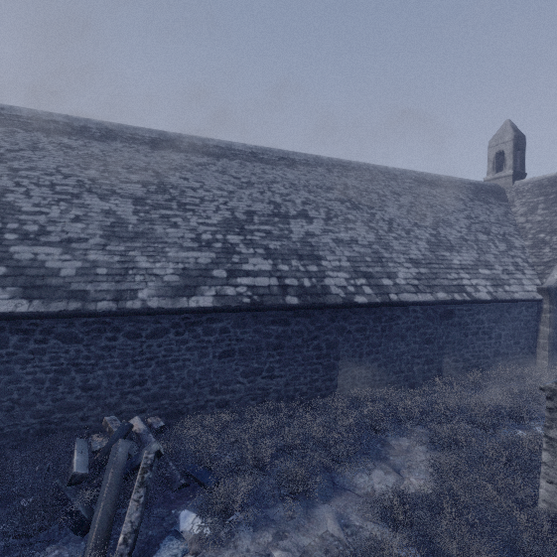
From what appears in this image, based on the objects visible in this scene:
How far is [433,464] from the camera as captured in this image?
591cm

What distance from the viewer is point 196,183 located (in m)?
11.1

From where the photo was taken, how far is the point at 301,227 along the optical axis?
1050cm

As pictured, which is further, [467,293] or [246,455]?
[467,293]

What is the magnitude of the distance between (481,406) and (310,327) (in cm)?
449

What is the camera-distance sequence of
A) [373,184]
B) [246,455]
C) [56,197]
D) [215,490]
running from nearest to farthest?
[215,490]
[246,455]
[56,197]
[373,184]

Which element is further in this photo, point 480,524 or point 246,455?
point 246,455

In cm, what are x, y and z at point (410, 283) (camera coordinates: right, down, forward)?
(417, 14, 983)

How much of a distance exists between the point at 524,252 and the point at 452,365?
23.8 feet

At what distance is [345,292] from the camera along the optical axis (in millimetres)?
8778

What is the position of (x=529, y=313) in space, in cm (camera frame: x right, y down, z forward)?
(921, 126, 1126)

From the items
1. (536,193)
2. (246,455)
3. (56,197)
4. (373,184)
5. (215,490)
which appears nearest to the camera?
(215,490)

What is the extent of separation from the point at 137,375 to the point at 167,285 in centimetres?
204

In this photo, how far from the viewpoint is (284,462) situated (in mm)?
5900

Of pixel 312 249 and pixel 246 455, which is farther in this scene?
pixel 312 249

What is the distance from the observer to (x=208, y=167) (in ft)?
39.9

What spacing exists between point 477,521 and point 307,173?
41.0 feet

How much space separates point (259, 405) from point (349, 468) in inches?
106

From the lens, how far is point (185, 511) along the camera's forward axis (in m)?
5.10

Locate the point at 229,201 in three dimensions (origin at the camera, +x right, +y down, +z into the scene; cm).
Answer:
(-162, -264, 1073)

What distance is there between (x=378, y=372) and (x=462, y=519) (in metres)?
4.76

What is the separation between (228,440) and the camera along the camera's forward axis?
6.51 metres

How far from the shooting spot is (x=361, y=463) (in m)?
6.11
